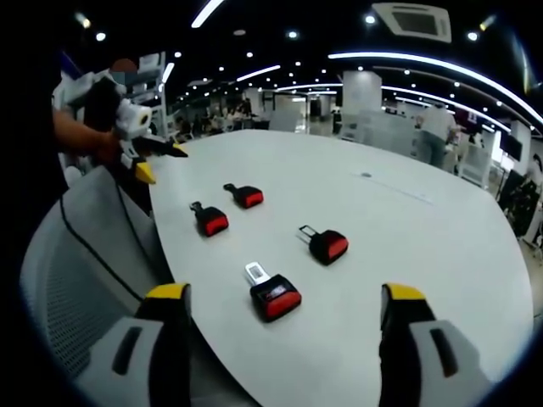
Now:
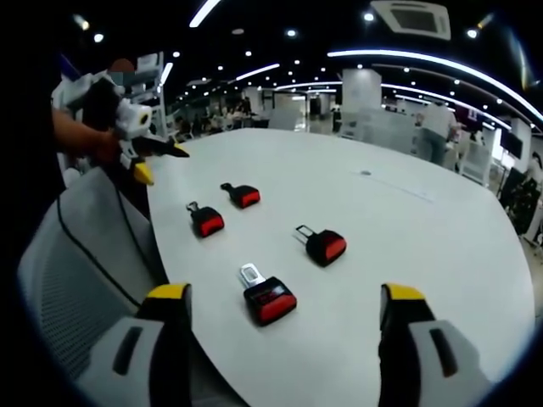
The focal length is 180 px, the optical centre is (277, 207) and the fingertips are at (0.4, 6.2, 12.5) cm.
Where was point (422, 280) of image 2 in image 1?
[423, 280]
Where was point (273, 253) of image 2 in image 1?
[277, 252]
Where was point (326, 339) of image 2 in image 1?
[329, 335]
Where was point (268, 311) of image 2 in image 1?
[274, 308]
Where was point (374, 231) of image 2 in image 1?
[375, 231]
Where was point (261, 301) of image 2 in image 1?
[267, 298]
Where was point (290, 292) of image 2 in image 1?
[295, 290]
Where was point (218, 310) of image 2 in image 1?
[224, 308]
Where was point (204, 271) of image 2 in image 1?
[209, 270]
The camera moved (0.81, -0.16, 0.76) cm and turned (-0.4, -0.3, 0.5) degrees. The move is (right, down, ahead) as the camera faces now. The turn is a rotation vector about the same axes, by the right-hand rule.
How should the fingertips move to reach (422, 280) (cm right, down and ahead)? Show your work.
Match in image 1: (423, 280)
Lens distortion: too large to triangulate
Estimated depth ≈ 19.3 cm
Right of the camera ≈ 22.5 cm
Down from the camera ≈ 11.3 cm
From the fingertips = (right, down, depth) − fingertips = (22.5, 11.3, 19.3) − (0.4, 6.2, 12.5) = (22.1, 5.1, 6.8) cm
If I closed now, would that point be between the fingertips? no
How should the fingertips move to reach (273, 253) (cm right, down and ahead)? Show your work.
Match in image 1: (277, 252)
Lens distortion: small
Without the rotation = (277, 252) rotated by (0.4, 0.3, -0.5) degrees = (278, 251)
Shift in x = 278 − 273 = 5 px, too small to triangulate
Estimated depth ≈ 27.7 cm
Right of the camera = (x − centre x) × depth ÷ focal length = (273 − 277) × 27.7 ÷ 180 = -0.6 cm
Down from the camera = (y − centre y) × depth ÷ focal length = (253 − 207) × 27.7 ÷ 180 = 7.1 cm
From the fingertips = (right, down, depth) − fingertips = (-0.6, 7.1, 27.7) − (0.4, 6.2, 12.5) = (-1.0, 0.9, 15.2) cm
If I closed now, would that point be between the fingertips? no
